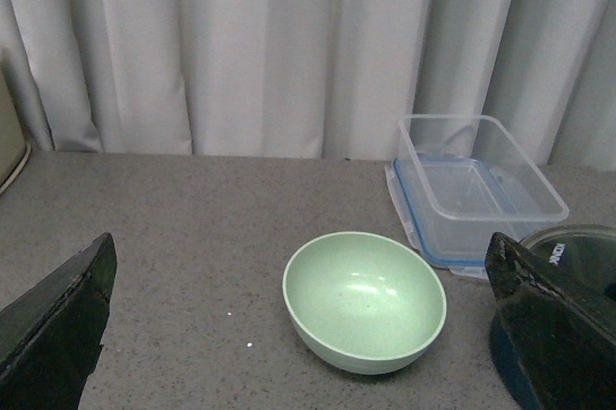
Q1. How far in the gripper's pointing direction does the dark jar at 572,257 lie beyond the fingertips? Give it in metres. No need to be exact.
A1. 0.21 metres.

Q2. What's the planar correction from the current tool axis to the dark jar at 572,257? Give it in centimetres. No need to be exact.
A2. Right: 27 centimetres, then down: 21 centimetres.

